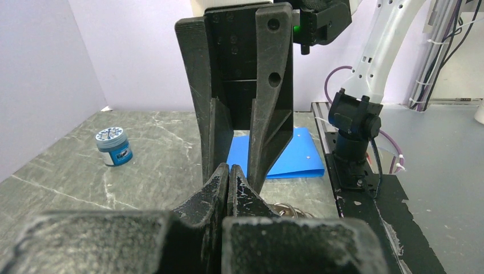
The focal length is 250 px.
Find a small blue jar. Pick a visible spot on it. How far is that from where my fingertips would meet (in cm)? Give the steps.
Where the fingertips would meet: pixel (231, 167), depth ≈ 14.9 cm
Small blue jar: pixel (111, 138), depth ≈ 53.6 cm
Ahead = object depth - fingertip depth = 53.6 - 14.9 = 38.7 cm
Right of the fingertips ≈ -27.8 cm
Down from the fingertips ≈ -1.8 cm
Distance = sqrt(ahead^2 + right^2 + down^2) = sqrt(38.7^2 + (-27.8)^2 + (-1.8)^2) = 47.7 cm
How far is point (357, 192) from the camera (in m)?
0.45
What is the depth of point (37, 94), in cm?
61.8
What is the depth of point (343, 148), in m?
0.50
